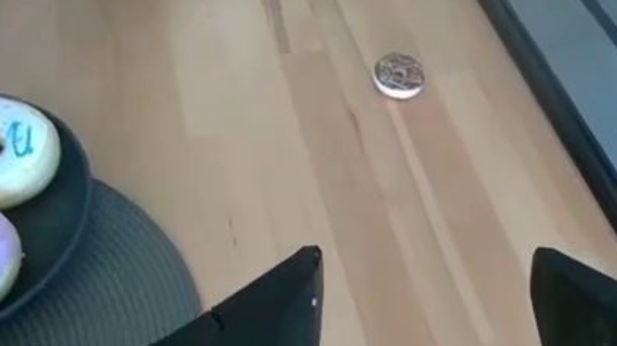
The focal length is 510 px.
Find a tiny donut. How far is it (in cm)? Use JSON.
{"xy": [397, 76], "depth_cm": 49.0}
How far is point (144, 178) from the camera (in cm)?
39.8
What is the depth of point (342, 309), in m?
0.370
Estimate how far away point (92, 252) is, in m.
0.359
